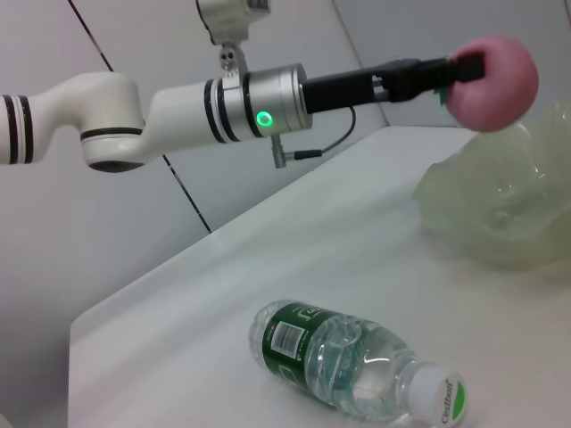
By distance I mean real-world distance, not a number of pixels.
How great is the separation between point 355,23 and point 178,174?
360 mm

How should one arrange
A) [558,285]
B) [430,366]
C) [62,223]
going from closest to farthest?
[430,366] < [558,285] < [62,223]

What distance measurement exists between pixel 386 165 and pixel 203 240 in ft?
0.988

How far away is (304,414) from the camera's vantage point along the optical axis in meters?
0.389

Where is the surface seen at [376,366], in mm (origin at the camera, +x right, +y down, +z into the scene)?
(51, 92, 330)

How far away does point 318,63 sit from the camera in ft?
2.861

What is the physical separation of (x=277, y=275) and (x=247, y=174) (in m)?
0.322

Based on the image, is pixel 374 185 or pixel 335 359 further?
pixel 374 185

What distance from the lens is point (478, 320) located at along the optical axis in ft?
1.283

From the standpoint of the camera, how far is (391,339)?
1.126 ft

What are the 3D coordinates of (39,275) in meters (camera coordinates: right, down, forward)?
(-0.376, 0.089, 0.815)

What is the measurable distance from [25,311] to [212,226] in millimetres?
307

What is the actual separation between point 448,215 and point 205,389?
261 millimetres

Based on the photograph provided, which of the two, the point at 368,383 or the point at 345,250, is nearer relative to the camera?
the point at 368,383

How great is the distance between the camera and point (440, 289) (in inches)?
17.50

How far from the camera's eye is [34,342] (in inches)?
32.95

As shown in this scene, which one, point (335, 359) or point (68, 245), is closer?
point (335, 359)

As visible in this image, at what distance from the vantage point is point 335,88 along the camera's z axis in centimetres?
42.9

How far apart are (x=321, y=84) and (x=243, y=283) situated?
282mm

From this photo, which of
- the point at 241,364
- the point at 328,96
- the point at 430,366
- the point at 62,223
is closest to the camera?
the point at 430,366

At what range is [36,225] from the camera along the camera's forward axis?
80.0cm

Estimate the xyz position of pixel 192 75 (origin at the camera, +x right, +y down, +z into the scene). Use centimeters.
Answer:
(-15.1, -21.4, 82.7)

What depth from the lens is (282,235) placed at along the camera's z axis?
70.1cm
